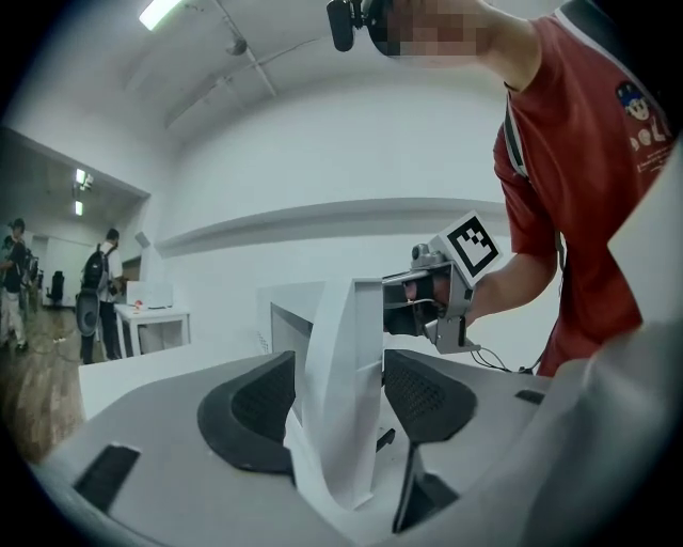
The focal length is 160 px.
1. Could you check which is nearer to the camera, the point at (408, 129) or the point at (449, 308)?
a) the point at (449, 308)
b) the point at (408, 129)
a)
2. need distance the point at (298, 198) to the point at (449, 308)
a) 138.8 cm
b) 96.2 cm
b)
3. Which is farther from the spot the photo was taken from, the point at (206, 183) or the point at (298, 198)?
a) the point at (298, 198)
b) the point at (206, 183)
b)
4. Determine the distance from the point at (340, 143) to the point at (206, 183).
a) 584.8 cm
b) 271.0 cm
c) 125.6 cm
c)
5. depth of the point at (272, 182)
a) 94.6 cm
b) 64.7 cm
a)
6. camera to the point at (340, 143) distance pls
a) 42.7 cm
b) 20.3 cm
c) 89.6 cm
c)
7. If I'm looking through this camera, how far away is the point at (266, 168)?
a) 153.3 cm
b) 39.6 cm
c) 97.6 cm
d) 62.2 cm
c)
